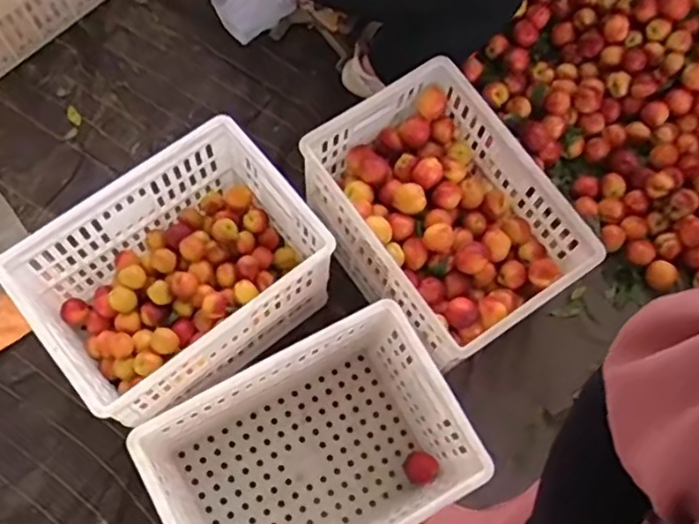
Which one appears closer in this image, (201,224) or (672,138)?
(201,224)

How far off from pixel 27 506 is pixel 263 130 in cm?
96.6

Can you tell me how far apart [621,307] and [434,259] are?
1.644ft

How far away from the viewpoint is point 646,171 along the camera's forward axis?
154.4 cm

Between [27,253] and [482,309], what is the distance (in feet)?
2.758

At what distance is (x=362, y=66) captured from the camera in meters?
1.516

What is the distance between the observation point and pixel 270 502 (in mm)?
1257

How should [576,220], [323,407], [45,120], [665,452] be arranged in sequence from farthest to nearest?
[45,120] → [323,407] → [576,220] → [665,452]

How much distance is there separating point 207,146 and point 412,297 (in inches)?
19.48

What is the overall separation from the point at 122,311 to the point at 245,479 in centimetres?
42.1

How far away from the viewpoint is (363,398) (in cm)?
136.1

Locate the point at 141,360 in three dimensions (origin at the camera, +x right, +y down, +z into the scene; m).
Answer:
(-0.410, 0.196, 1.248)

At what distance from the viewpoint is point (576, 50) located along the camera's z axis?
1.568m

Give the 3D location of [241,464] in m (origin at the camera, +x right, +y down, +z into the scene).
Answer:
(-0.220, 0.414, 1.277)

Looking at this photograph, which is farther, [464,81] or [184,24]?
[184,24]

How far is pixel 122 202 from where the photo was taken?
121.3 centimetres

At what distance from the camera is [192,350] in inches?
46.84

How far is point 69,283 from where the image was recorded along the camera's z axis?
1.278 metres

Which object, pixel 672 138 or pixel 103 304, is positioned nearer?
pixel 103 304

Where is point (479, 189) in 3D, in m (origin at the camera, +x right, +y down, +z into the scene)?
(0.259, -0.142, 1.309)

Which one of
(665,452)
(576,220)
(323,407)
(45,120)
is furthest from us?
(45,120)

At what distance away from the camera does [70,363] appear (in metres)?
1.063

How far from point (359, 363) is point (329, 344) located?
249 mm
